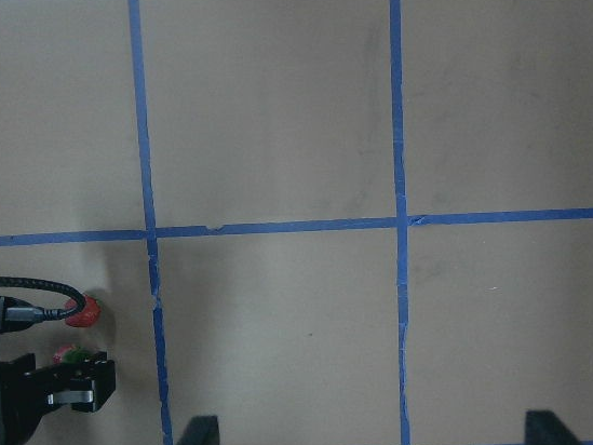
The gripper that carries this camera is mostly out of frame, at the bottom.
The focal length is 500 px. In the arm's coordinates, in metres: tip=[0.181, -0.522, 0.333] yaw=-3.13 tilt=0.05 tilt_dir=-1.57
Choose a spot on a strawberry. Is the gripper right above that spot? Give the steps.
Strawberry: at (83, 319)
Where the gripper would land: (347, 285)
Error right in the image ~ -0.246 m
Error up in the image ~ -0.022 m
Image right, in the arm's axes = (cos(yaw), sin(yaw)) = (cos(-3.13), sin(-3.13)) = (-1.000, -0.012)
Image up, in the arm's axes = (-sin(yaw), cos(yaw)) = (0.012, -1.000)
Move = error right * image right + error up * image up = -0.246 * (-1.000, -0.012) + (-0.022) * (0.012, -1.000) = (0.246, 0.025) m
New position = tip + move = (0.181, -0.522) + (0.246, 0.025) = (0.427, -0.497) m
Length of the move = sqrt(0.246**2 + 0.025**2) = 0.247 m
Lined up (within 0.02 m)? 0.247 >= 0.02, so no
